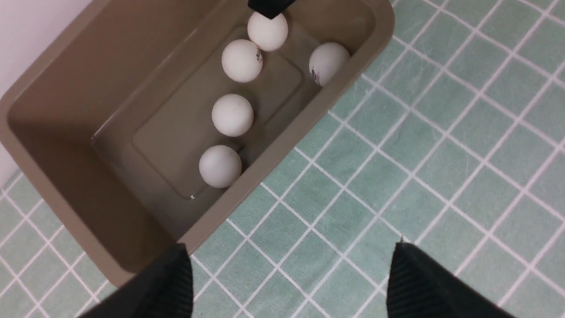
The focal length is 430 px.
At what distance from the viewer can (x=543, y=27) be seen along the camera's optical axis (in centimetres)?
38.3

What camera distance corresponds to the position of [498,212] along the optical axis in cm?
36.2

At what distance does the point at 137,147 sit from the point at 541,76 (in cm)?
38.8

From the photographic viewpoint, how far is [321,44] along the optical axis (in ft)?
1.416

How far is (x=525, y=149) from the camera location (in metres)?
0.367

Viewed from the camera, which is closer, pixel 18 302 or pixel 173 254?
pixel 173 254

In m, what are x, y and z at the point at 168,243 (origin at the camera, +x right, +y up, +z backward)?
(-0.108, -0.081, -0.404)

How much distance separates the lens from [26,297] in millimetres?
431

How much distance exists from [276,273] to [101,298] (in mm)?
176

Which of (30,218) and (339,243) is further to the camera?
(30,218)

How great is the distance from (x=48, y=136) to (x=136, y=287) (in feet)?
1.262

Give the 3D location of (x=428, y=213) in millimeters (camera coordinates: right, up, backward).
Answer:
(127, -47, -372)

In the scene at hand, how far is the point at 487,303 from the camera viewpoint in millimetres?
85

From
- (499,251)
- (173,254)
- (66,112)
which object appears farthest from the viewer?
(66,112)

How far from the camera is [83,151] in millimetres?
442

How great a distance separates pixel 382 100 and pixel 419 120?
3.8 cm

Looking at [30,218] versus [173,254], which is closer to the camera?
[173,254]

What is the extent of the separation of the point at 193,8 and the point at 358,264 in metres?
0.312

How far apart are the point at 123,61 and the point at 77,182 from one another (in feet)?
0.429

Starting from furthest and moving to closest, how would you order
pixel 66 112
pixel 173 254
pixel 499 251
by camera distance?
pixel 66 112 → pixel 499 251 → pixel 173 254

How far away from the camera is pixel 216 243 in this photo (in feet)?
1.326

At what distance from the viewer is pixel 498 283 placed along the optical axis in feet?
1.154

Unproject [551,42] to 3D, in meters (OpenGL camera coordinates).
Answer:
(0.235, 0.102, -0.379)
